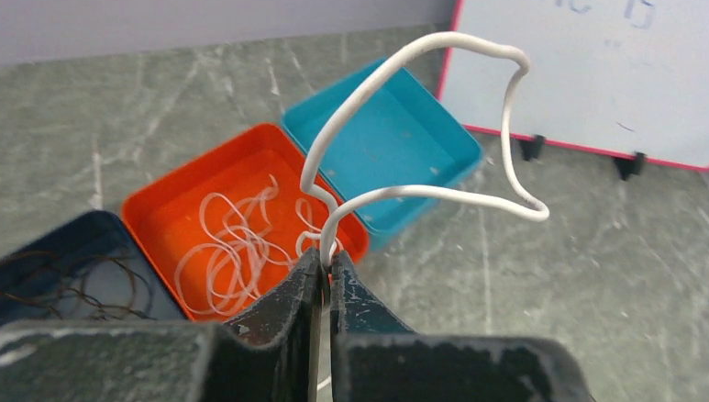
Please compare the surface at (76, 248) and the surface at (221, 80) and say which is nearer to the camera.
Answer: The surface at (76, 248)
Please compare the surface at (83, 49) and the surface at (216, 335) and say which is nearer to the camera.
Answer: The surface at (216, 335)
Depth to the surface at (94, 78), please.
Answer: Approx. 48.3 cm
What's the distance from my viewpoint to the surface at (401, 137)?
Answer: Approx. 53.2 cm
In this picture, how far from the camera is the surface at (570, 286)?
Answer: Approx. 49.2 cm
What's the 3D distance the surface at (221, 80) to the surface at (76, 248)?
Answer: Approx. 26.4 cm
